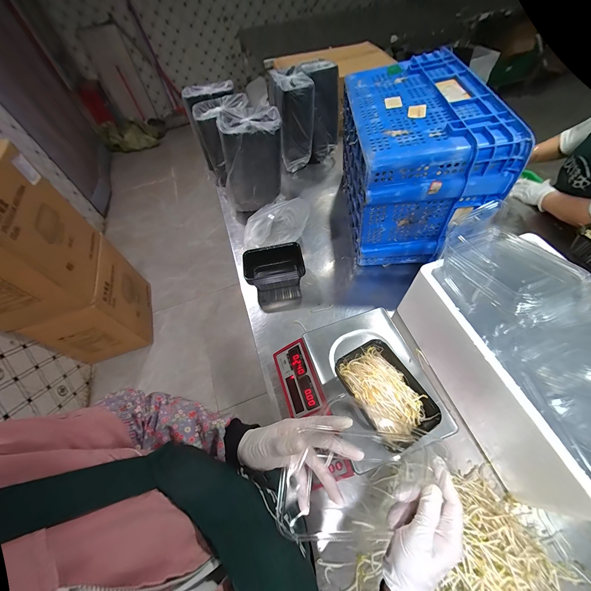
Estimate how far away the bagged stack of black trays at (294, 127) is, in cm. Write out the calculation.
Opposite edges: (292, 68), (298, 170)
Real size ≈ 42.9 cm
Apparent size = √((298 − 292)² + (170 − 68)²) = 102 px
Focal length ≈ 250 px
Distance from the camera = focal length × real size ÷ apparent size = 250 × 42.9 ÷ 102 = 105.1 cm
